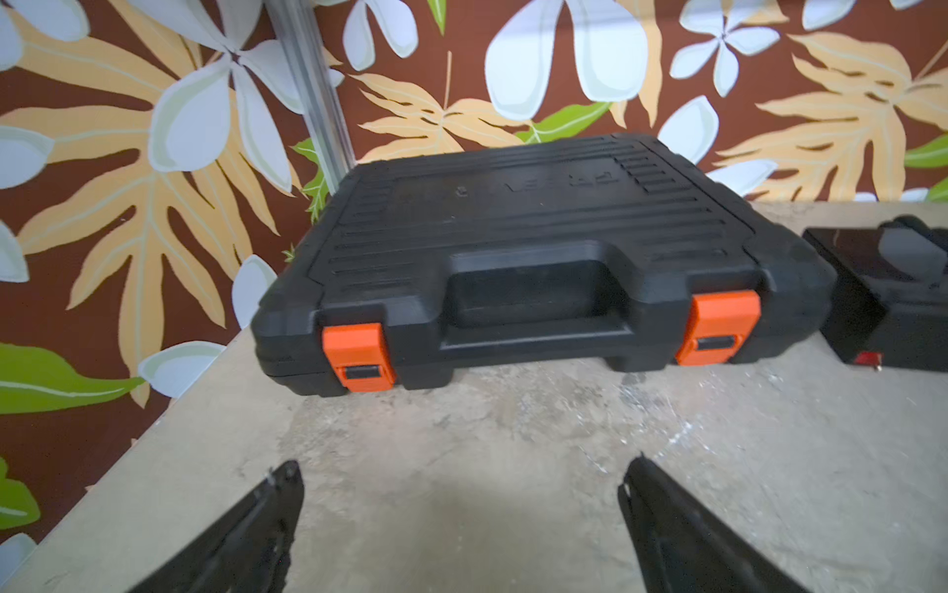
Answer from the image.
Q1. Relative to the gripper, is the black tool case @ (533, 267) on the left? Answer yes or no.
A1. no

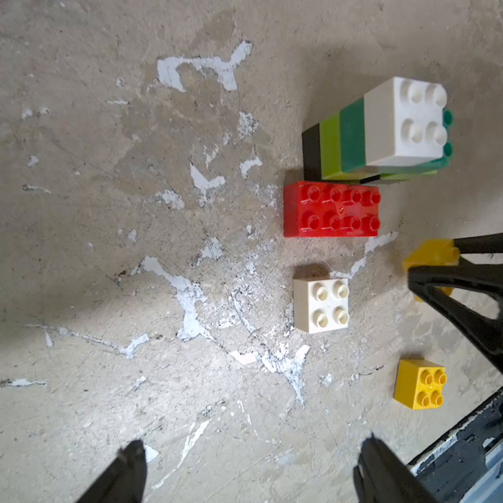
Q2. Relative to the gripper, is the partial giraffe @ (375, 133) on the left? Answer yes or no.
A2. no

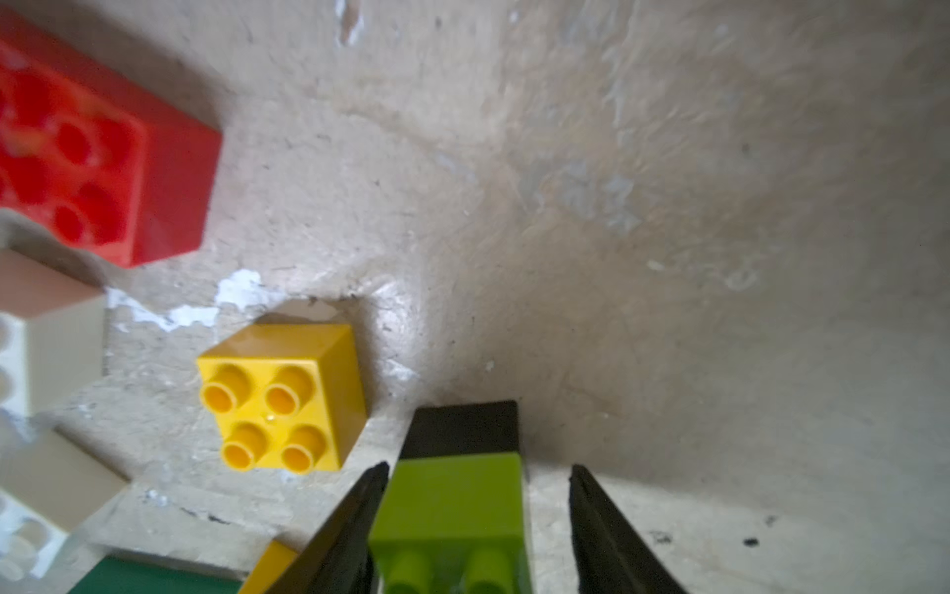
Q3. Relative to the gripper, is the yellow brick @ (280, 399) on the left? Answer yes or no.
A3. yes

